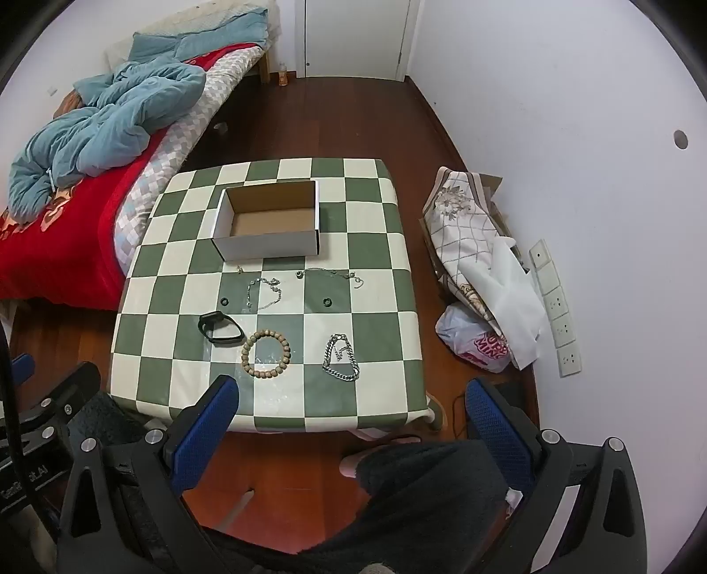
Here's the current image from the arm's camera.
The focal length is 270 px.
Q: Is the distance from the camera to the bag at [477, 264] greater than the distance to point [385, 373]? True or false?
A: True
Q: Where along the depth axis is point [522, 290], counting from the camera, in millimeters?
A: 667
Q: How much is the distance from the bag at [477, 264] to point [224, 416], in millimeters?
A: 817
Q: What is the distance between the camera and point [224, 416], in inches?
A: 3.6
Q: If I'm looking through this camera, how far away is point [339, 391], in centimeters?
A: 38.6
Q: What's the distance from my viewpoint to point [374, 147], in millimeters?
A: 1333
